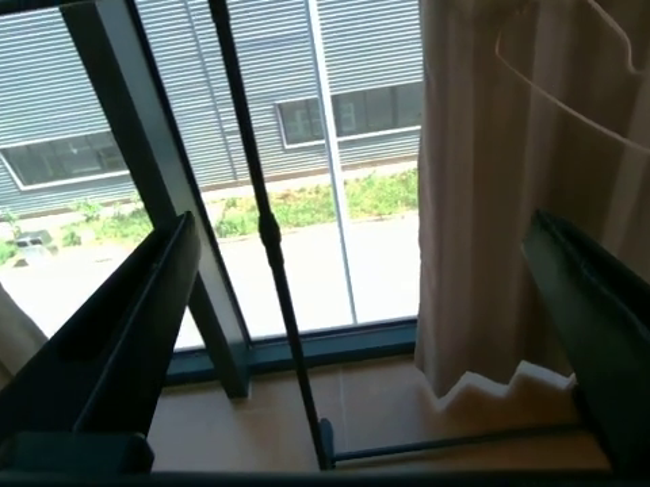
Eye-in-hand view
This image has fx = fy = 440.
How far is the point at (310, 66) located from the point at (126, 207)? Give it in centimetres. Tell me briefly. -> The estimated distance from the point at (126, 207) to the point at (310, 66) is 69.5 cm.
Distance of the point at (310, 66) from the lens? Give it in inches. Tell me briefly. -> Along the camera's viewing axis, the point at (310, 66) is 40.2 in out.
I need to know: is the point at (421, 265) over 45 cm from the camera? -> yes
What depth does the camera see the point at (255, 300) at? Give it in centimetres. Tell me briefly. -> From the viewpoint of this photo, the point at (255, 300) is 148.0 cm away.
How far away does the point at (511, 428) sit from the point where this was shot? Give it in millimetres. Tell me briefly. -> The z-distance from the camera to the point at (511, 428) is 1197 mm.
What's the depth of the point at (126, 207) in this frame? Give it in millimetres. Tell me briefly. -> The point at (126, 207) sits 1312 mm from the camera.
